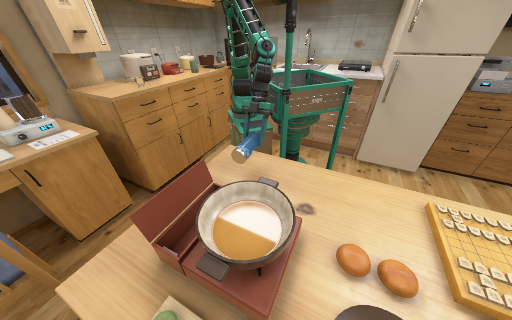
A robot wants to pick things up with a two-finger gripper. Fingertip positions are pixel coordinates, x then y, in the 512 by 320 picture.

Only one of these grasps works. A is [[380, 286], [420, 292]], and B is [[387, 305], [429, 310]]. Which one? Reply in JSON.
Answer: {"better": "A", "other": "misses"}

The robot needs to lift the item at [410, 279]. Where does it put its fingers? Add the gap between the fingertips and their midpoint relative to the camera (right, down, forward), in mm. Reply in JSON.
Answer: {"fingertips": [[378, 283], [420, 291]], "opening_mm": 89, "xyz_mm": [342, 306, 438]}

